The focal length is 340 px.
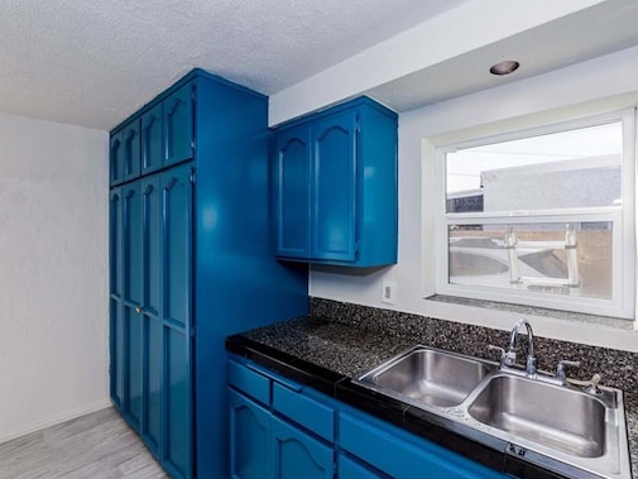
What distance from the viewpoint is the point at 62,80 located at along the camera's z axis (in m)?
1.93

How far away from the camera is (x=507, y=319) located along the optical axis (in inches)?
59.7

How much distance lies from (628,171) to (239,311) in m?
1.96

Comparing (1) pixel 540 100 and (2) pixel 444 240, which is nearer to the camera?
(1) pixel 540 100

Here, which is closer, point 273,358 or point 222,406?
point 273,358

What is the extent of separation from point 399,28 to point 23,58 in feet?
5.84

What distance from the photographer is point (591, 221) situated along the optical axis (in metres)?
1.42

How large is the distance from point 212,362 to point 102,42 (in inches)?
63.7

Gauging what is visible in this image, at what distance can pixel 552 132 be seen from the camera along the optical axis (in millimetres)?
1536

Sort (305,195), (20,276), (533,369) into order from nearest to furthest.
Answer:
1. (533,369)
2. (305,195)
3. (20,276)

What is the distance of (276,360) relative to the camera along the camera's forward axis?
1609mm

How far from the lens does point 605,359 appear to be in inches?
49.6

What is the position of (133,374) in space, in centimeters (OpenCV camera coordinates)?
(-130, 95, 250)

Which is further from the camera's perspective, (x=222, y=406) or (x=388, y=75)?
(x=222, y=406)

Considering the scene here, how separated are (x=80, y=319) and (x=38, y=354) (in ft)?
1.07

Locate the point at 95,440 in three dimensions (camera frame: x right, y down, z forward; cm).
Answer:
(-153, 138, 246)

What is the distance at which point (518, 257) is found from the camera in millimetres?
1647

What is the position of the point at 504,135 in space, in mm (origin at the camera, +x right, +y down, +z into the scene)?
(944, -526, 1673)

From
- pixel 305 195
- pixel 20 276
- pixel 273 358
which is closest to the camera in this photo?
pixel 273 358

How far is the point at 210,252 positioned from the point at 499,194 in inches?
60.7

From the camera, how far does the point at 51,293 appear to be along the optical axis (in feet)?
8.72

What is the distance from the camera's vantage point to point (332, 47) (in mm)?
1559

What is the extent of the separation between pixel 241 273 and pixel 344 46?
1.29m
